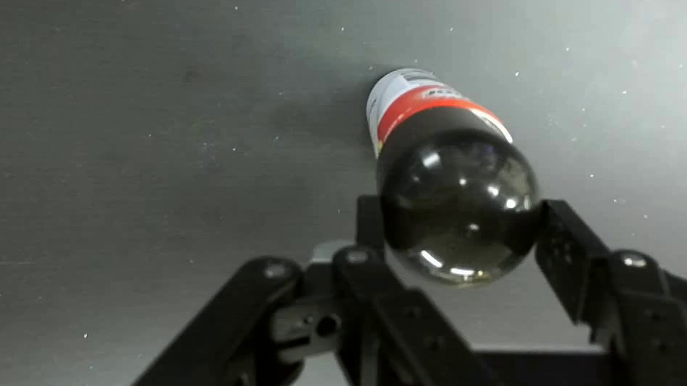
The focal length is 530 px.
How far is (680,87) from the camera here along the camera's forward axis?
0.326 meters

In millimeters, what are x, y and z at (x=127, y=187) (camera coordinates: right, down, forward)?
(-145, -4, 365)

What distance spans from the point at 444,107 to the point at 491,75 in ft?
0.485

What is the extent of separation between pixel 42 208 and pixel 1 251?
47 millimetres

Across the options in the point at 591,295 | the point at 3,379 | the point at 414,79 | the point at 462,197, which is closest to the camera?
the point at 591,295

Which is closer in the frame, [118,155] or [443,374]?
[443,374]

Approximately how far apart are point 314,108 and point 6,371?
31.1 centimetres

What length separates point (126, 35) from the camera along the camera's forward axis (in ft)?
1.085

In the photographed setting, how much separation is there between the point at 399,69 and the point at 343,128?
5.2 cm

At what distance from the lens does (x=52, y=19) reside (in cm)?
32.9

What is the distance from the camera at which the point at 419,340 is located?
0.292ft

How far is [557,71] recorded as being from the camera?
0.326 metres

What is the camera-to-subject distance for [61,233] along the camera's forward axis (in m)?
0.379

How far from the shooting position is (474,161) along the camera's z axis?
154mm

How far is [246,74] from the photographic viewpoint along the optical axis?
0.335 m

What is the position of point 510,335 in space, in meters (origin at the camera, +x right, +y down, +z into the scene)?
(0.124, 0.106, 0.393)

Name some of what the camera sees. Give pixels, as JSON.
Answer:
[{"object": "can", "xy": [400, 97]}]

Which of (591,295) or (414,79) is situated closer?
(591,295)
